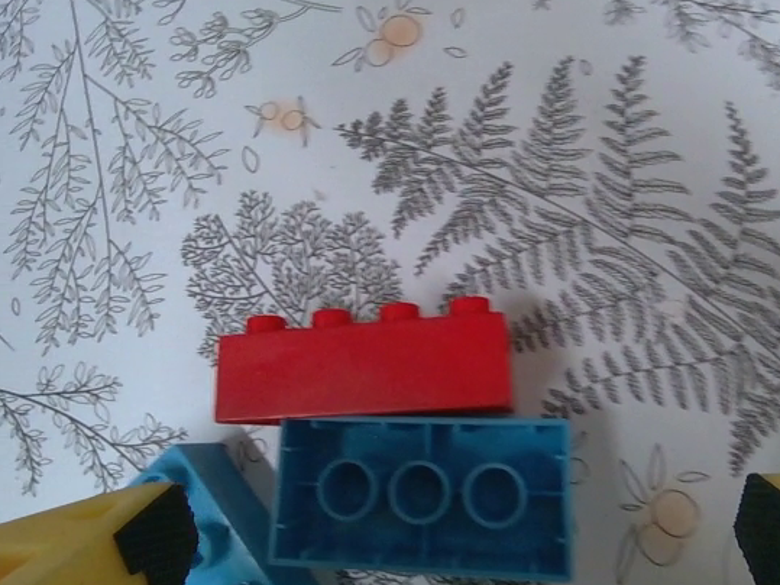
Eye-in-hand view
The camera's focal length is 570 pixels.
Query: State the distance between the gripper fingertips and the upturned blue brick seen at <423, 497>.
Result: 3.3 cm
Query: State the distance between the gripper fingertips and the red brick seen at <361, 367>.
Result: 4.1 cm
